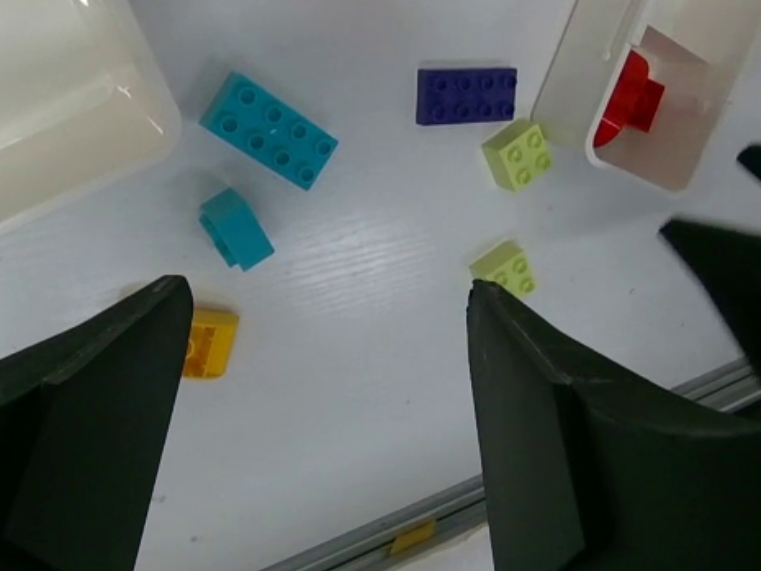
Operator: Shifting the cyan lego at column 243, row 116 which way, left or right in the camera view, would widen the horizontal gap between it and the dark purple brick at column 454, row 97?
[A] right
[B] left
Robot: [B] left
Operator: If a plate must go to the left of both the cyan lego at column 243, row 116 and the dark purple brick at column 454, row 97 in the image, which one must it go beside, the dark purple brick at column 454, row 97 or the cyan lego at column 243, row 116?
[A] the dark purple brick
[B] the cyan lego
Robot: [B] the cyan lego
